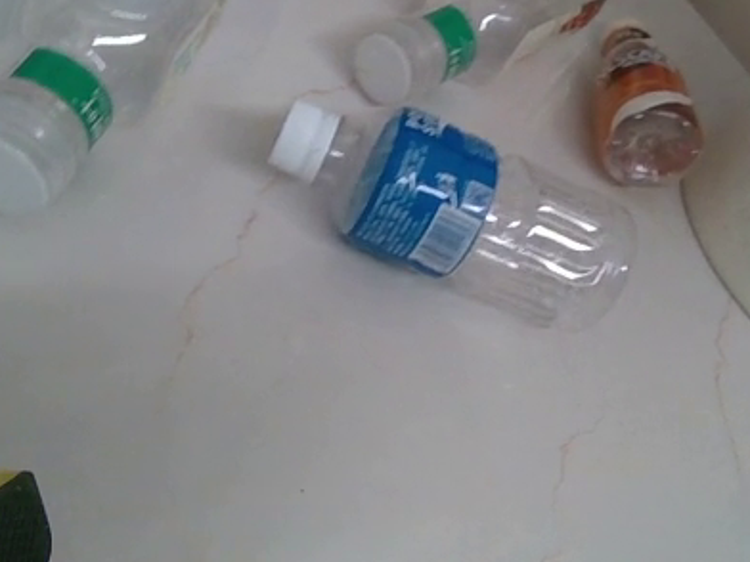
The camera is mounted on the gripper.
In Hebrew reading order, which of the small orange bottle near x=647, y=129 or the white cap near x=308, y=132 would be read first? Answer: the small orange bottle
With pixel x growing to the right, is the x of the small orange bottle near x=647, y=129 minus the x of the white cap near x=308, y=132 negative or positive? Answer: positive
